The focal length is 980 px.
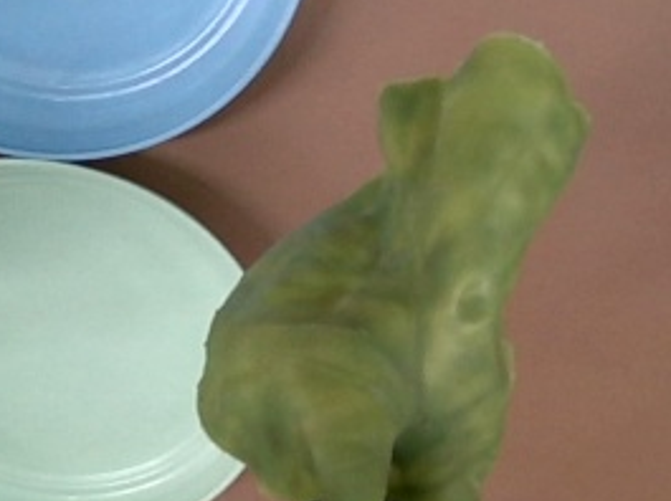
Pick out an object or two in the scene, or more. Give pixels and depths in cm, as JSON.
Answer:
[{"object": "lettuce", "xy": [398, 304], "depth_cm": 15.4}]

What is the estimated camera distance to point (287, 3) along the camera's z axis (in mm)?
355

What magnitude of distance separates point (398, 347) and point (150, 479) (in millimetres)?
347

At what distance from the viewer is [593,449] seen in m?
0.482

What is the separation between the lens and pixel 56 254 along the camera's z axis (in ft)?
1.392

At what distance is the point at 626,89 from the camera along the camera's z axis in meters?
0.395

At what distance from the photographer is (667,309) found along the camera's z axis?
17.51 inches

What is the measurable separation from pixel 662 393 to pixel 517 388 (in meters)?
0.071

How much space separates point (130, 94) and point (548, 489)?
0.282 m

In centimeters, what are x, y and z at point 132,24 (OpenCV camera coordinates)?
(-7.7, -8.7, 37.8)

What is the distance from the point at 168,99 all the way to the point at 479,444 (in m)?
0.255

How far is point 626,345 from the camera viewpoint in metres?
0.454

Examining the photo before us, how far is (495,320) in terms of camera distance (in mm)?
155

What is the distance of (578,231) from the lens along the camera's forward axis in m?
0.426

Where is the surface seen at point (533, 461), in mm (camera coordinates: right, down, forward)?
(99, 105, 487)
